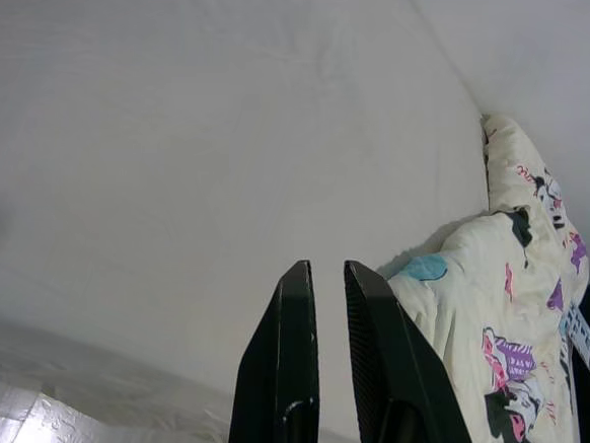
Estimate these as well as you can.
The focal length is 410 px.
| the point at x=281, y=103 vs the point at x=508, y=338 farther | The point at x=508, y=338. |
| the point at x=281, y=103 / the point at x=68, y=97 distance | 229 millimeters. |
| straight-line distance the point at x=212, y=285 to the point at x=202, y=395 | 83 millimeters. |
| distance camera to the point at x=212, y=285 | 331 millimeters. |
